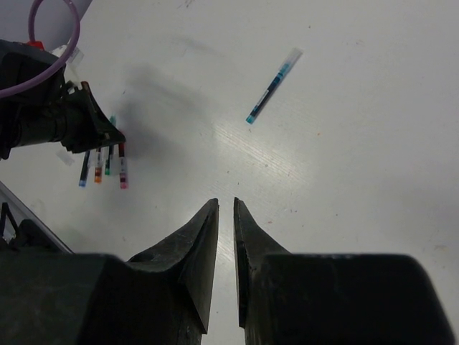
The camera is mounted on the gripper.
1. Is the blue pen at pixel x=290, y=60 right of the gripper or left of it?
right
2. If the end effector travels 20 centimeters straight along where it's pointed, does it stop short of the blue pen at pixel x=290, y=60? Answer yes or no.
yes
